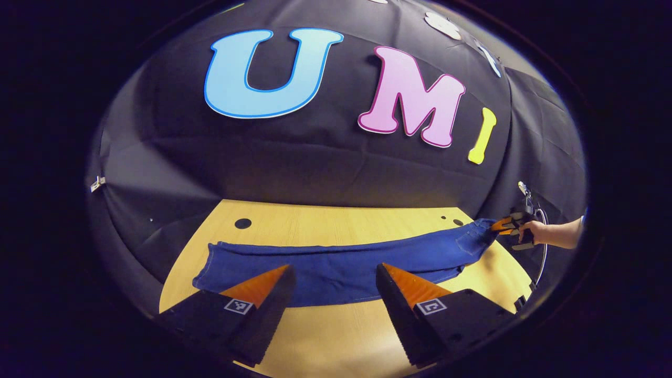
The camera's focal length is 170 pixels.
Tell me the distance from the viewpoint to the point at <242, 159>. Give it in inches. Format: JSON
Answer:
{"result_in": 16.8}
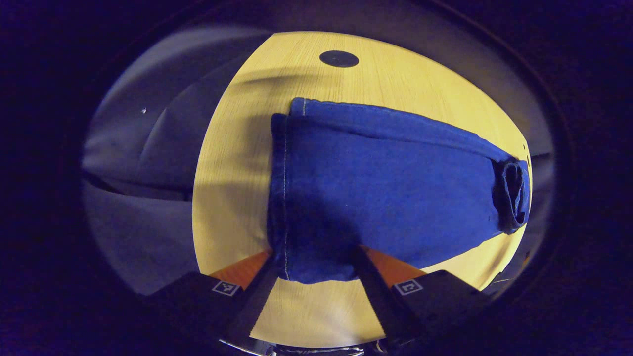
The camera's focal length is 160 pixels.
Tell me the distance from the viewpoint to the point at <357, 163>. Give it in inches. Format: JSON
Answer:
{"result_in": 6.3}
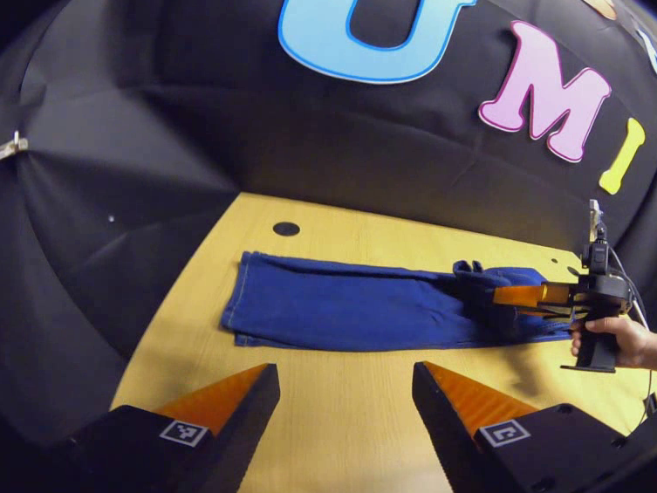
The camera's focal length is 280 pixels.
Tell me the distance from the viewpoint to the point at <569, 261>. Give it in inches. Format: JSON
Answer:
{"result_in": 27.3}
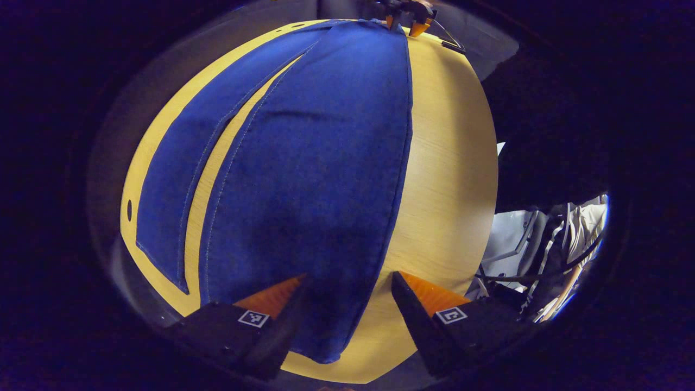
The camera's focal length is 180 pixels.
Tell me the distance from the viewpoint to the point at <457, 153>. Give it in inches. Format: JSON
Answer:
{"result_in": 5.4}
